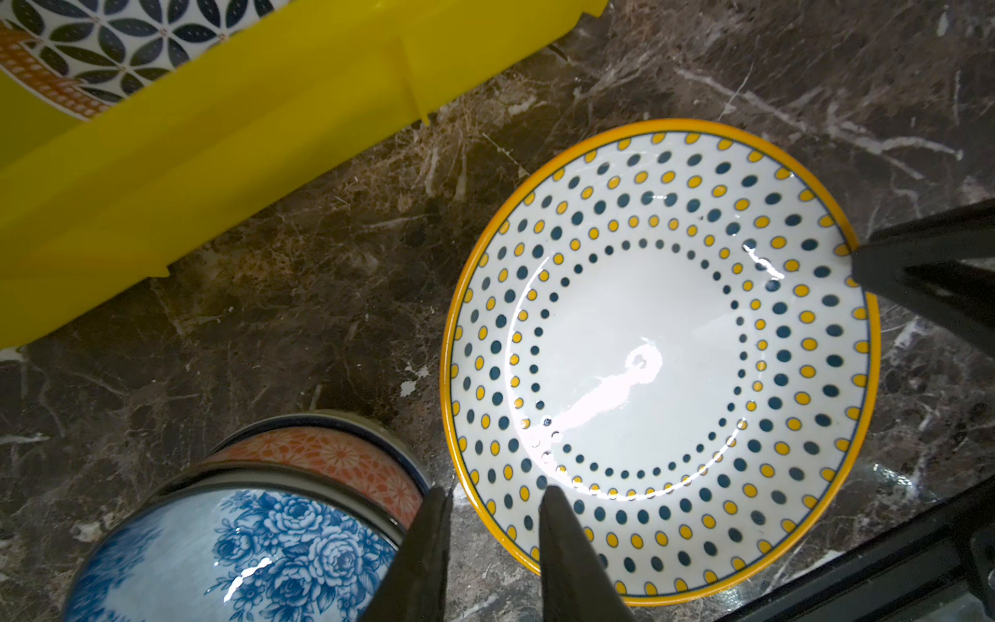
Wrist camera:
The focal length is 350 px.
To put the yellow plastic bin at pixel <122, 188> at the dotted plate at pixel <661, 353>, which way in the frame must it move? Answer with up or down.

down

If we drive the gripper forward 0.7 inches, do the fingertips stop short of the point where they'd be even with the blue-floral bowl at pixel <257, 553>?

Yes.

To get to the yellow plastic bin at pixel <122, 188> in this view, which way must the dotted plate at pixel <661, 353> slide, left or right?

left

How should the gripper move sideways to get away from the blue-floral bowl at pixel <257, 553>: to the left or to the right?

right

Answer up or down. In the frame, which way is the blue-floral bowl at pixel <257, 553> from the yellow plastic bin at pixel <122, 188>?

down

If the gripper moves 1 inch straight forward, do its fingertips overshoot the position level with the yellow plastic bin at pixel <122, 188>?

No.

